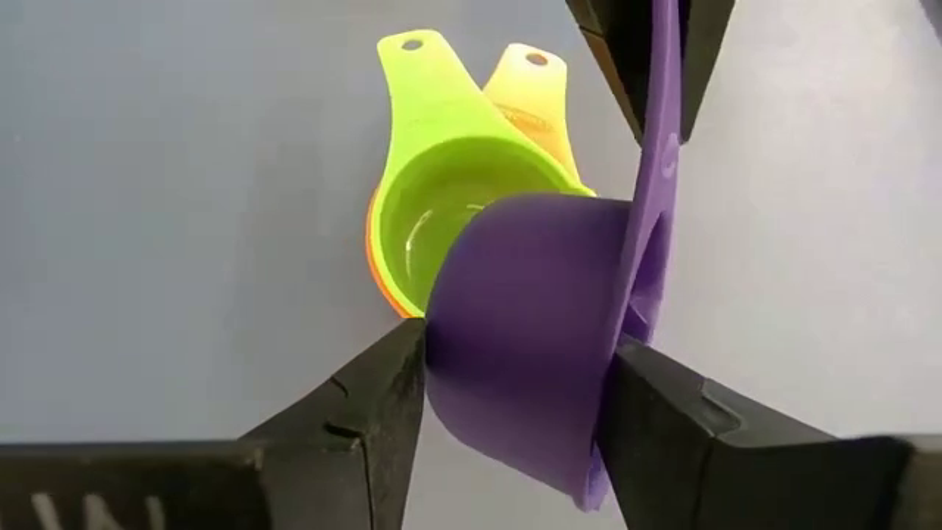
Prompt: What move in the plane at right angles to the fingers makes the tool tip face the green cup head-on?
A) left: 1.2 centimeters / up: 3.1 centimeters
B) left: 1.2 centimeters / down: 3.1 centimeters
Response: A) left: 1.2 centimeters / up: 3.1 centimeters

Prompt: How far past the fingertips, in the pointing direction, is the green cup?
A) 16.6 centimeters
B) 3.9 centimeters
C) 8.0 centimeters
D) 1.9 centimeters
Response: C) 8.0 centimeters

